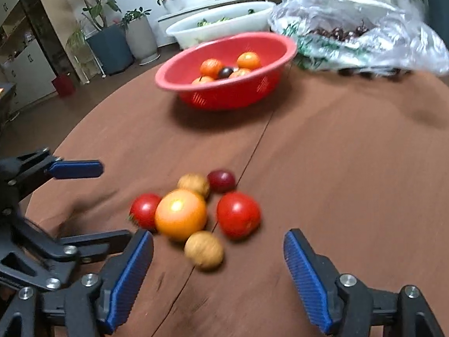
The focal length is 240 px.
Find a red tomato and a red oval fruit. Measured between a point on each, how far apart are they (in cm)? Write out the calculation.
Red tomato: at (239, 214), depth ≈ 15.8 cm
Red oval fruit: at (221, 181), depth ≈ 19.7 cm
Gap across the image ≈ 2.4 cm
Depth gap = 19.7 - 15.8 = 3.9 cm
Straight-line distance = sqrt(gap across the image^2 + depth gap^2) = sqrt(2.4^2 + 3.9^2) = 4.6 cm
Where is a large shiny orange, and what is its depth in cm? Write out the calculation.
Location: (181, 216)
Edge pixels: (169, 237), (194, 192)
Apparent span = sqrt((194 - 169)^2 + (237 - 192)^2) = 51 px
Actual span ≈ 3.7 cm
Depth = focal length * actual span / apparent span = 240 * 3.7 / 51 = 17.4 cm
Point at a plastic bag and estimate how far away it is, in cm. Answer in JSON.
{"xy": [397, 40], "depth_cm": 21.3}
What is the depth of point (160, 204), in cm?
17.3
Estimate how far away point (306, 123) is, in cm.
24.2
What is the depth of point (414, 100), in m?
0.219
